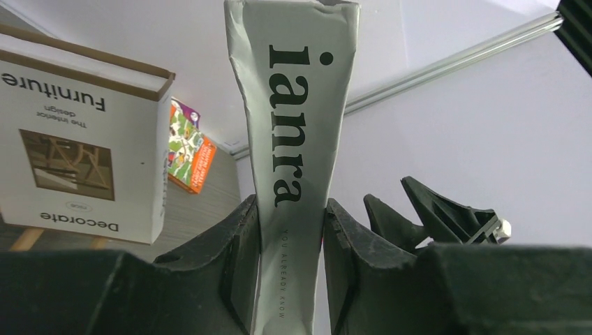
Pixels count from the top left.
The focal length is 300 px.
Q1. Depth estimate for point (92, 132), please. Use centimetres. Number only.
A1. 26.8

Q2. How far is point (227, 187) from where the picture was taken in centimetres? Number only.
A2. 85.9

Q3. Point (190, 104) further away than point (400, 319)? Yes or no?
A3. yes

